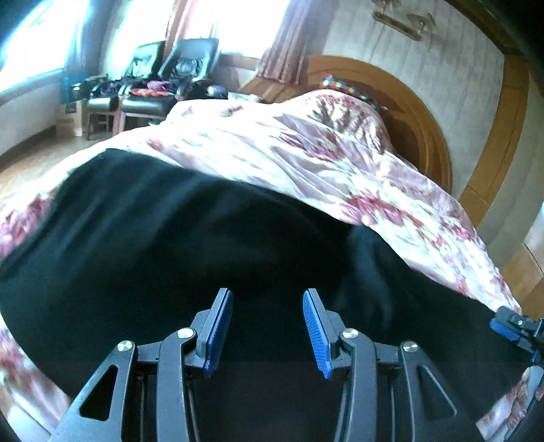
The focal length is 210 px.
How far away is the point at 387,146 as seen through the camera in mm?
1174

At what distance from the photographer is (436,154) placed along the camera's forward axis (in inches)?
54.11

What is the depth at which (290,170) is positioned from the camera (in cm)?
33.8

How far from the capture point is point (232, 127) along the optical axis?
0.37 meters

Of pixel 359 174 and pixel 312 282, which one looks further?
pixel 359 174

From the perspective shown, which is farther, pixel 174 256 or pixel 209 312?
pixel 174 256

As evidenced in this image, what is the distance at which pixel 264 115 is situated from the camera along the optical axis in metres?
0.51

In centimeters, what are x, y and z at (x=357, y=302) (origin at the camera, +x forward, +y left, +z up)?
(16.6, -8.0, -5.7)

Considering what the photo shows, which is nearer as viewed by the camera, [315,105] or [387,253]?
[387,253]

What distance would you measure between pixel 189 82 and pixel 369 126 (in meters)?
1.37

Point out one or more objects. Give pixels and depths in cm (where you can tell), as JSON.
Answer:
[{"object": "black pants", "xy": [170, 238], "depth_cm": 12.5}, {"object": "bed", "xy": [306, 153]}]

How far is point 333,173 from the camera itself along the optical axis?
0.40 m

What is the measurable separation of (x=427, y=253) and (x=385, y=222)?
11.8 cm

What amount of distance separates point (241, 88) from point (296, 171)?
5.582ft

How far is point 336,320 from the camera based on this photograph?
86 mm

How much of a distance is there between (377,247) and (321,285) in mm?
94

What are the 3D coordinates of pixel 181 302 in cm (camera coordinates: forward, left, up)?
(11.1, 5.1, -3.8)

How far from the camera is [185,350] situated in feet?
0.22
